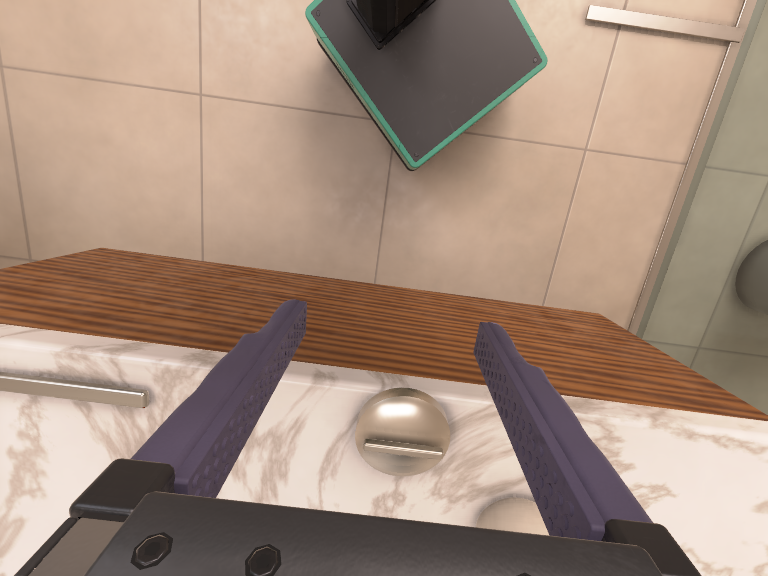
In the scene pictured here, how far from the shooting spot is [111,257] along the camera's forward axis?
805 millimetres

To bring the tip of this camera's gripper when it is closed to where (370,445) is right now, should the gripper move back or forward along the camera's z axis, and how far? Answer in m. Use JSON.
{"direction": "forward", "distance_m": 0.137}

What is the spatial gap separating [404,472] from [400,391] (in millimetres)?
80

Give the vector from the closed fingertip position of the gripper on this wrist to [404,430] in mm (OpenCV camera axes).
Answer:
(15, 109, 146)

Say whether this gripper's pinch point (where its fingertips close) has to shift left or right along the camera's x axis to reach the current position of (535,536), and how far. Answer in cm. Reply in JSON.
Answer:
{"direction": "right", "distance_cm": 2.1}

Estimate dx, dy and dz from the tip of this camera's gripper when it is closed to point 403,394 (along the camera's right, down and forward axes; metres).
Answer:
(0.014, 0.077, 0.147)

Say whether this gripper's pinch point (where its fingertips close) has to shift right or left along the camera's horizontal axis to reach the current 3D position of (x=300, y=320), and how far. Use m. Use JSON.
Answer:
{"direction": "left", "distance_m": 0.040}

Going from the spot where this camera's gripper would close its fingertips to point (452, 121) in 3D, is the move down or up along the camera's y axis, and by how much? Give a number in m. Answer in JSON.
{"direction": "up", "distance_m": 0.426}

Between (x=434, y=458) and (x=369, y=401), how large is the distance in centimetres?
7.5

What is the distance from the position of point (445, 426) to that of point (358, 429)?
0.260 ft

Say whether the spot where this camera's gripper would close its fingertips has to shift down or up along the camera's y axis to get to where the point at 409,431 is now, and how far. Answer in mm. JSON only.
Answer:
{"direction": "down", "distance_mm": 110}

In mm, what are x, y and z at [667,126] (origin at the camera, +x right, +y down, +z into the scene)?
(868, -495, 1073)

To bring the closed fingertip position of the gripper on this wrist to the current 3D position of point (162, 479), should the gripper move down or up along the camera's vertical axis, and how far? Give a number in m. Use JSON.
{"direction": "down", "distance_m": 0.018}

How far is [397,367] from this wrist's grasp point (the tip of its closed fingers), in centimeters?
33.6

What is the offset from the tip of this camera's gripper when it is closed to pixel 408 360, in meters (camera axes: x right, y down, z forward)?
(0.032, 0.088, 0.347)

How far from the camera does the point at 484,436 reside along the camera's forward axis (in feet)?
1.110

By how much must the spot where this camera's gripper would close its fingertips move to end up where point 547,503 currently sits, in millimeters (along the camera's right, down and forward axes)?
(37, 35, -80)

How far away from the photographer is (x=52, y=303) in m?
0.539

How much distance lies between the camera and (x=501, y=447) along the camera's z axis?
1.121 ft

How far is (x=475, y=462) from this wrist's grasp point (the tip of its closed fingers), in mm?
252
